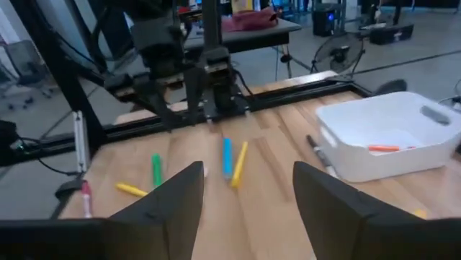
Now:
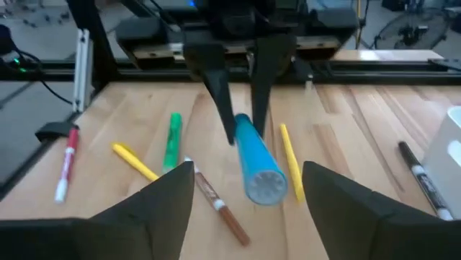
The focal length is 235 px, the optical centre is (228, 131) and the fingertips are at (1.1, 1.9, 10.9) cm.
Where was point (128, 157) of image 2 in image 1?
[130, 189]
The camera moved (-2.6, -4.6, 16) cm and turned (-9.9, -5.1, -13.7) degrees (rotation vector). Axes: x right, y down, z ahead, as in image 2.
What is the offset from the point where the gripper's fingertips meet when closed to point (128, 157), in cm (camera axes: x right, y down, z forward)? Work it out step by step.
Same point in image 1: (130, 189)
Lens distortion: small
Corrected for the turn = (130, 189) rotated by (9.9, 5.1, 13.7) degrees = (150, 125)
Disparity in y = 125 - 157 = -32 px
Pixels from centre = 125 - 131 = -6 px
Depth = (focal length * move down - pixels from centre * move ahead) / disparity = (235 * (-4.6) - (-6) * 16) / (-32) = (-1081 - (-96)) / (-32) = -985 / (-32) = 30.8 cm
Right of the camera = (x - centre x) * depth / focal length = (128 - 228) * 30.8 / 235 = -13.1 cm
Down from the camera = (y - centre y) * depth / focal length = (157 - 131) * 30.8 / 235 = 3.4 cm
Offset = (right, down, depth) - fingertips = (-13.1, 3.4, 30.8) - (1.1, 1.9, 10.9) = (-14.2, 1.5, 19.9) cm
Between the fingers? no
